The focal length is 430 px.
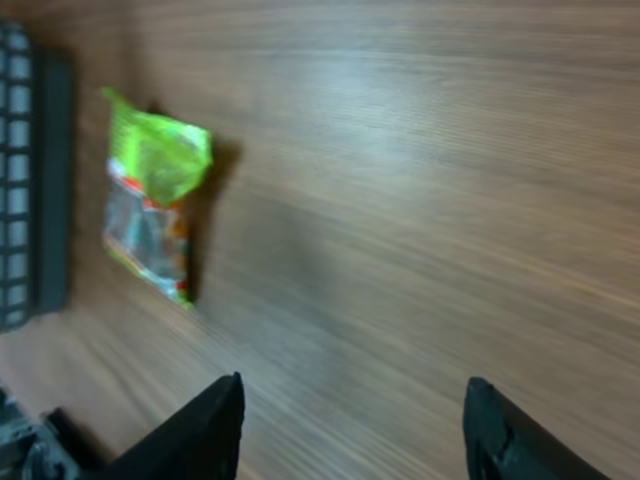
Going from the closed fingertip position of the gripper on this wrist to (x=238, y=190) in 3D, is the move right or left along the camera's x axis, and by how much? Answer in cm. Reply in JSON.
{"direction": "left", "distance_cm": 7.3}

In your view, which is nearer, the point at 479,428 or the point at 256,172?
the point at 479,428

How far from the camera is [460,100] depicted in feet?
0.795

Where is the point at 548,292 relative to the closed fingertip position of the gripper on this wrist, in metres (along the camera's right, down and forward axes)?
(0.112, -0.007, 0.122)

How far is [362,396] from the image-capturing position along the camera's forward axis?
29.0 cm

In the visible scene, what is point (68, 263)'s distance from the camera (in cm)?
54.4

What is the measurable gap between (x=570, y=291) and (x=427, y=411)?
4.41 inches

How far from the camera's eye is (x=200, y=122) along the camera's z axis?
1.256ft

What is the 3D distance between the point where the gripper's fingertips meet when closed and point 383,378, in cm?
19.6

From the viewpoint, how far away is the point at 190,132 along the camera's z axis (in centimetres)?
34.3

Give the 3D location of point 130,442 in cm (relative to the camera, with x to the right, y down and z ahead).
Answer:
(-20.2, 21.6, 47.6)

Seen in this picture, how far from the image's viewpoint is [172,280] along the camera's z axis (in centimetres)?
38.2

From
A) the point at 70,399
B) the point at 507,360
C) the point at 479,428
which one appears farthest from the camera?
the point at 70,399

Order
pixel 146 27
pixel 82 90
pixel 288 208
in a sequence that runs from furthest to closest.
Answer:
1. pixel 82 90
2. pixel 146 27
3. pixel 288 208

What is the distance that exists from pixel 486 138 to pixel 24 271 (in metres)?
0.514

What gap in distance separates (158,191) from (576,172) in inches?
11.78

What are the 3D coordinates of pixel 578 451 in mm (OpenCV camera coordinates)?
(132, 108, 210)

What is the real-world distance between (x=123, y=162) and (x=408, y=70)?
0.264 metres

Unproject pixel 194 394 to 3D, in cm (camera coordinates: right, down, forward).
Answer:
(-11.4, 14.0, 40.3)

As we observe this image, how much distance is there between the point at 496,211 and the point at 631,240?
65 millimetres

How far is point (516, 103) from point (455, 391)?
0.547 ft

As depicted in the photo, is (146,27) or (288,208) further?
(146,27)

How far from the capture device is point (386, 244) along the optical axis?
275mm

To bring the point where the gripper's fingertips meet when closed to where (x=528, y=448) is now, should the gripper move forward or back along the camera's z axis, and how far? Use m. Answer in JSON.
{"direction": "back", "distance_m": 0.034}

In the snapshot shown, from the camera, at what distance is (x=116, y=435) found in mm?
493

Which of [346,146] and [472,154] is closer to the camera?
[472,154]

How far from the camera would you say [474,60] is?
23.7cm
